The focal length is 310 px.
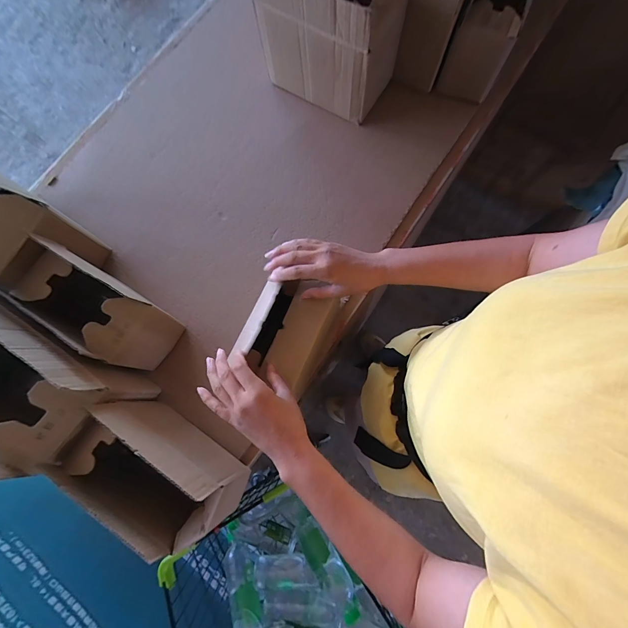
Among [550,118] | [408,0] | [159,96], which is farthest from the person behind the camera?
[550,118]

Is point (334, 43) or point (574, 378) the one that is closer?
point (574, 378)

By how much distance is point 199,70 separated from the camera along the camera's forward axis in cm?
63.1

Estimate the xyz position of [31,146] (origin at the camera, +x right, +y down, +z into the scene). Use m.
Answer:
(-1.061, -0.627, 1.169)

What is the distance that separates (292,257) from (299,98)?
418 millimetres

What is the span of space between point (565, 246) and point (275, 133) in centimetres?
53.7

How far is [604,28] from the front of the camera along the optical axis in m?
0.623

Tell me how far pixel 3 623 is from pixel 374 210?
3.013ft

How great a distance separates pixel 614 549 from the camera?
154mm

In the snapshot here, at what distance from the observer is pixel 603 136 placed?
0.850 m

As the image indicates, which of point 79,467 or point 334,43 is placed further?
point 334,43

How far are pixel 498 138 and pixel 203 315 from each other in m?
1.012

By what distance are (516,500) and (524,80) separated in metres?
0.978

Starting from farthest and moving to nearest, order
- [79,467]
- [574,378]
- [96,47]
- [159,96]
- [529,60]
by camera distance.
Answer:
[96,47], [529,60], [159,96], [79,467], [574,378]

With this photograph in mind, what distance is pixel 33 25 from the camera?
1.129 metres

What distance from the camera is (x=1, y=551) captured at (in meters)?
0.542

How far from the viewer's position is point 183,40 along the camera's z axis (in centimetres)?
62.4

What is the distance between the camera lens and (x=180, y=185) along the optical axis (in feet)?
1.961

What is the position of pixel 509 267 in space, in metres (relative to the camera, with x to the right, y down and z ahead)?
(0.234, -0.055, 0.374)

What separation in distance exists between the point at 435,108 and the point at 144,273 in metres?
0.669

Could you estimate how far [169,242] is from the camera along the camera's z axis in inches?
23.35

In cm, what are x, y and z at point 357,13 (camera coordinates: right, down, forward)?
(5.9, -41.2, 43.2)

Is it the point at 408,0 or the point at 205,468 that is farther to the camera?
the point at 408,0
